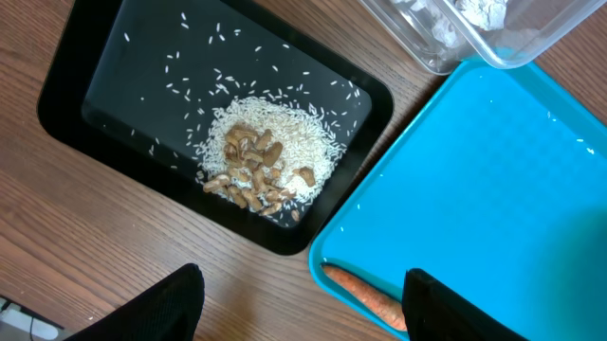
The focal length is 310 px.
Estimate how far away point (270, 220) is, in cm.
33.5
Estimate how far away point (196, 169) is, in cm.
31.8
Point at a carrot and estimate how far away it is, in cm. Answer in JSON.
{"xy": [384, 307], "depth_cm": 33.7}
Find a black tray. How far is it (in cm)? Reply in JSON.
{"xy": [110, 108], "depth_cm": 30.2}
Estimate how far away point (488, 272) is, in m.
0.350
